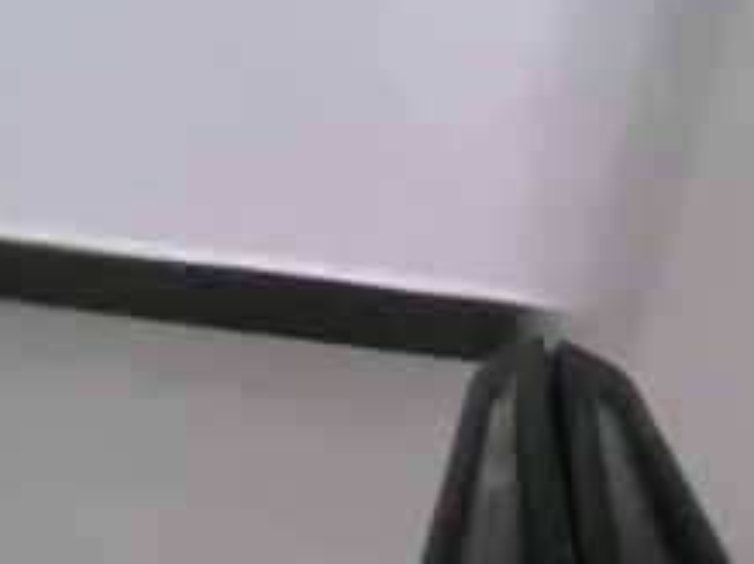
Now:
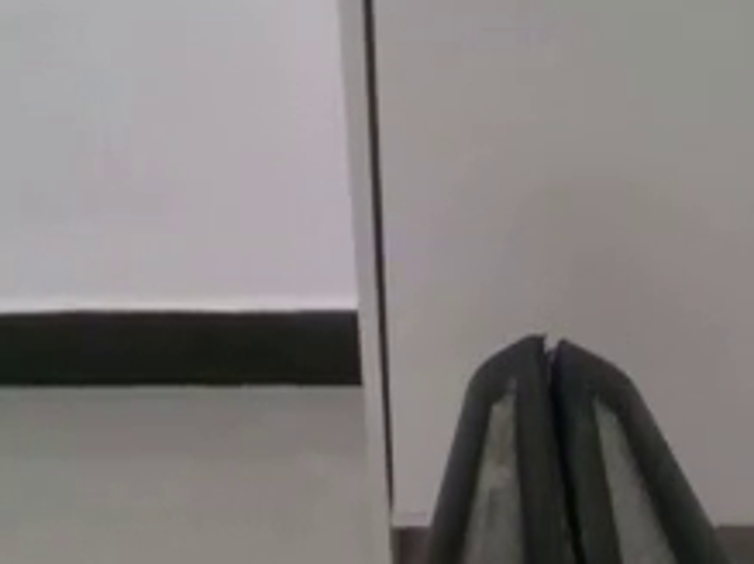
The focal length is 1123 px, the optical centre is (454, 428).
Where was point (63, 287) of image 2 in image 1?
[247, 248]
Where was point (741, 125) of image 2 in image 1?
out of view
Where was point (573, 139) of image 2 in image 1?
out of view
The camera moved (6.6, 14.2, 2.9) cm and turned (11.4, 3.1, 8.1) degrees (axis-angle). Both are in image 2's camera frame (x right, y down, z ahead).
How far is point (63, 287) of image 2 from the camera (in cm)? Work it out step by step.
In image 1: (247, 248)
Lens distortion: small
Without the rotation = (247, 248) rotated by (-11.4, -3.1, -8.1) degrees = (178, 507)
Disparity in y = 507 − 287 = 220 px
Pixels from centre = 507 − 428 = 79 px
Depth = (focal length × move down − pixels from centre × move ahead) / disparity = (1123 × 14.2 − 79 × 2.9) / 220 = (15946.6 − 229.1) / 220 = 15717.5 / 220 = 71.4 cm
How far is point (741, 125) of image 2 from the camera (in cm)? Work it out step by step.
In image 1: out of view, so can't triangulate
Depth by eye ≈ 40.0 cm
